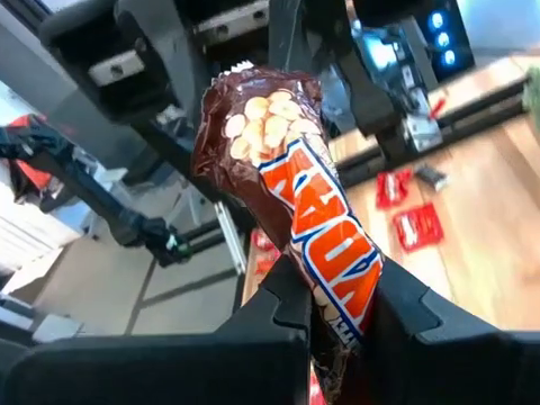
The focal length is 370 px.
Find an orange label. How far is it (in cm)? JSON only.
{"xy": [341, 257], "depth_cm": 7.8}
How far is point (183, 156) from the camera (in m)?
0.676
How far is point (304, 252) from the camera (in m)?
0.077
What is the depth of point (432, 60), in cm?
209.7
